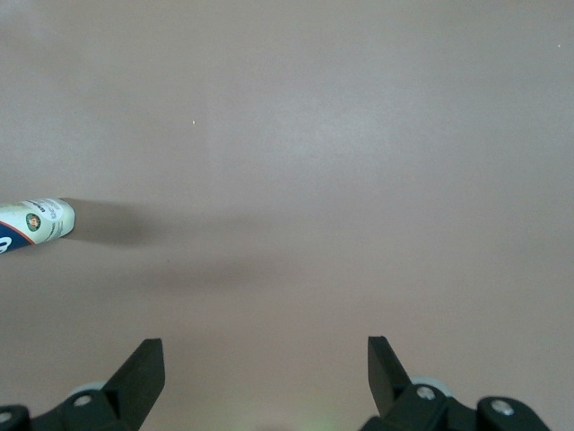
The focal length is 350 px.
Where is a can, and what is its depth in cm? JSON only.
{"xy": [32, 222], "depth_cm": 50.7}
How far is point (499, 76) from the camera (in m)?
0.627
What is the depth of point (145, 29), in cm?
59.6
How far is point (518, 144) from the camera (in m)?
0.647
